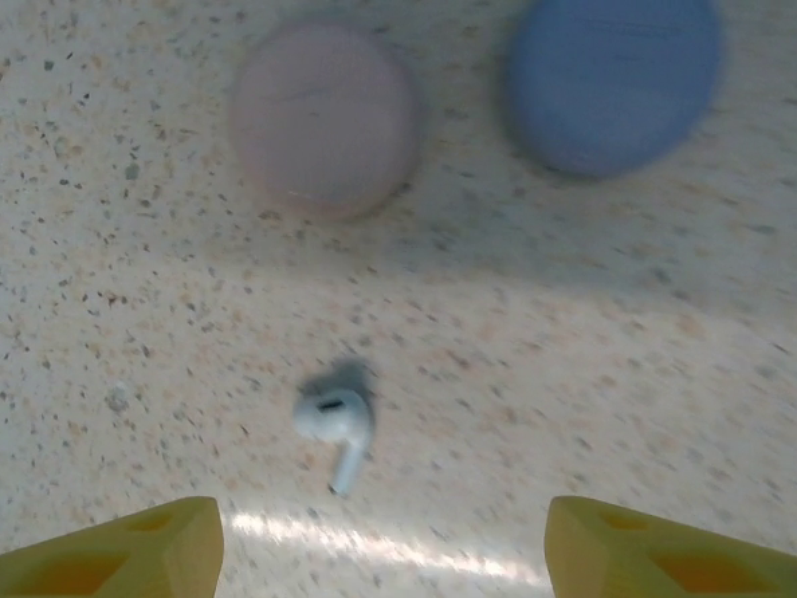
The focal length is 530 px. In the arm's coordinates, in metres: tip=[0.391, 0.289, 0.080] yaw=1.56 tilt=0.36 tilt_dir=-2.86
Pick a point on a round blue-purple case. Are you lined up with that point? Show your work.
Round blue-purple case: pixel (612, 83)
Going straight down, the gripper lands at: (405, 419)
Offset right in the image ≈ 0.049 m
Offset up in the image ≈ 0.087 m
Image right, in the arm's axes = (cos(yaw), sin(yaw)) = (cos(1.56), sin(1.56)) = (0.011, 1.000)
Image up, in the arm's axes = (-sin(yaw), cos(yaw)) = (-1.000, 0.011)
Move = offset right * image right + offset up * image up = 0.049 * (0.011, 1.000) + 0.087 * (-1.000, 0.011) = (-0.086, 0.050) m
New position = tip + move = (0.391, 0.289) + (-0.086, 0.050) = (0.305, 0.339) m
Length of the move = sqrt((-0.086)^2 + 0.050^2) = 0.099 m
Lined up (within 0.02 m)? 0.099 >= 0.02, so no
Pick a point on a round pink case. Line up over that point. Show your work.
Round pink case: pixel (326, 117)
Going straight down, the gripper lands at: (405, 419)
Offset right in the image ≈ -0.017 m
Offset up in the image ≈ 0.081 m
Image right, in the arm's axes = (cos(yaw), sin(yaw)) = (cos(1.56), sin(1.56)) = (0.011, 1.000)
Image up, in the arm's axes = (-sin(yaw), cos(yaw)) = (-1.000, 0.011)
Move = offset right * image right + offset up * image up = -0.017 * (0.011, 1.000) + 0.081 * (-1.000, 0.011) = (-0.081, -0.016) m
New position = tip + move = (0.391, 0.289) + (-0.081, -0.016) = (0.310, 0.273) m
Length of the move = sqrt((-0.081)^2 + (-0.016)^2) = 0.083 m
Lined up already (within 0.02 m)? 0.083 >= 0.02, so no
